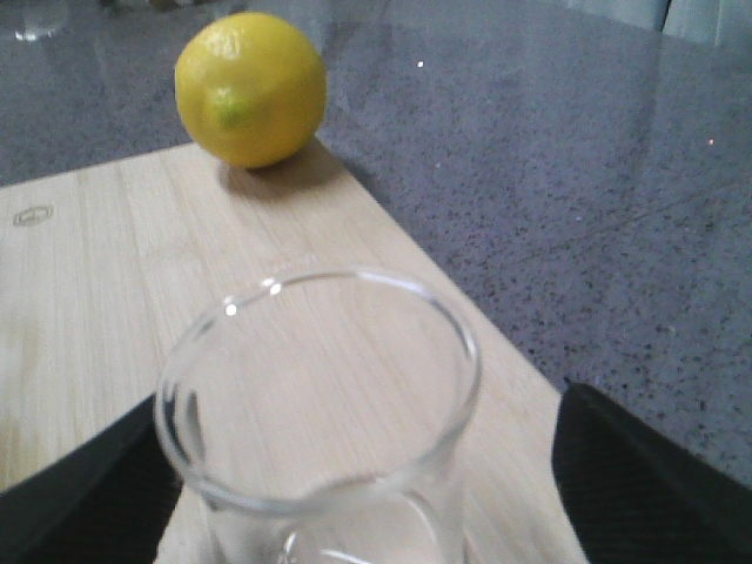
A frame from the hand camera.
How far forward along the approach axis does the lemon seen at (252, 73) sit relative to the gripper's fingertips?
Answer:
About 14.1 cm.
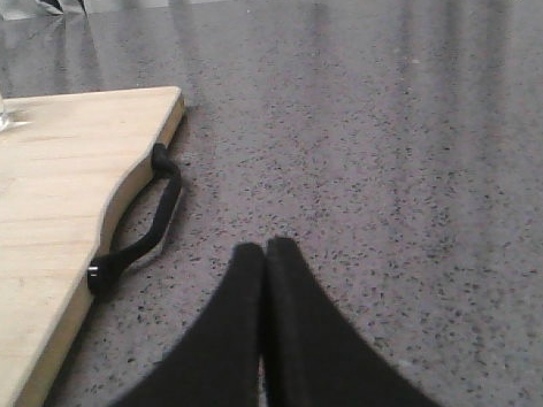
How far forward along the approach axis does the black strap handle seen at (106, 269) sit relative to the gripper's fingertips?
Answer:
About 9.4 cm.
